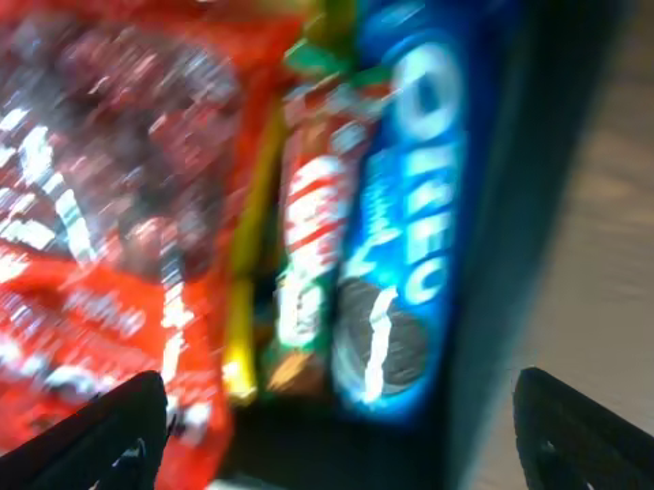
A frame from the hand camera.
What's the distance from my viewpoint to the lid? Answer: I'd need a view that shows the lid, and this one doesn't.
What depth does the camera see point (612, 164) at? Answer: 17.7 centimetres from the camera.
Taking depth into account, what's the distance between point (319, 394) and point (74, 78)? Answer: Around 14.3 centimetres, point to point.
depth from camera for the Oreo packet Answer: It's 16.0 centimetres away.
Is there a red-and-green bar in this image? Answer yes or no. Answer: Yes.
